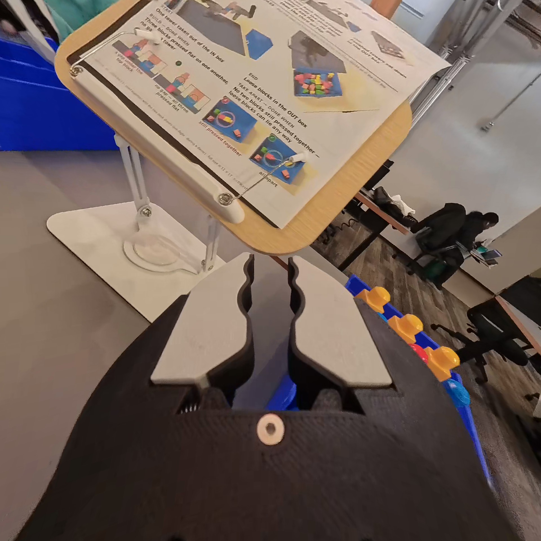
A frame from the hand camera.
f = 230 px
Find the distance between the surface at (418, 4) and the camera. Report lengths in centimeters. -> 263.2
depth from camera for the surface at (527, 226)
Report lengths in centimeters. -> 349.1
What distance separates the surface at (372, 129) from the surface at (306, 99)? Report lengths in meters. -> 0.074
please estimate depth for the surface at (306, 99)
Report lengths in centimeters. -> 23.3
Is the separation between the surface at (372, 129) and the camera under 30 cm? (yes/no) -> yes
